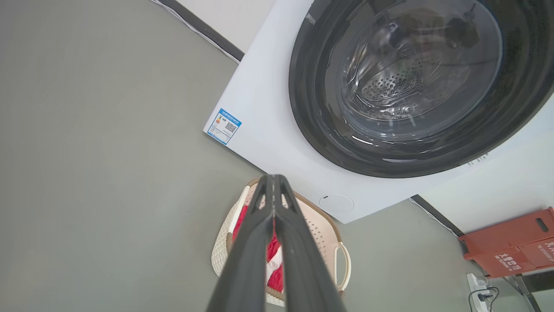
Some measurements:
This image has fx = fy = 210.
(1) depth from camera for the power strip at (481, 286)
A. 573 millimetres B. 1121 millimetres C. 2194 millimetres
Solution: B.
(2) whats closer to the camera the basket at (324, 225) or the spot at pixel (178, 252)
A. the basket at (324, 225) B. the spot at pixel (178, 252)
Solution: B.
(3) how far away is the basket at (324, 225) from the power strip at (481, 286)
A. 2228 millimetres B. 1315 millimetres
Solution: B.
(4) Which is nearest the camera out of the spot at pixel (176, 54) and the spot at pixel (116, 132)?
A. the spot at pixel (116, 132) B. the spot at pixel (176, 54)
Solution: A.
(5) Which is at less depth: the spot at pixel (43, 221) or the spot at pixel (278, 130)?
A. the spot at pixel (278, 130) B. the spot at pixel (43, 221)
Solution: B.
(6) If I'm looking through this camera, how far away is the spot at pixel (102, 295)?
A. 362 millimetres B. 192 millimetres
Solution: A.
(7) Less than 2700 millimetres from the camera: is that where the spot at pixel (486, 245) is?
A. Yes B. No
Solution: A.
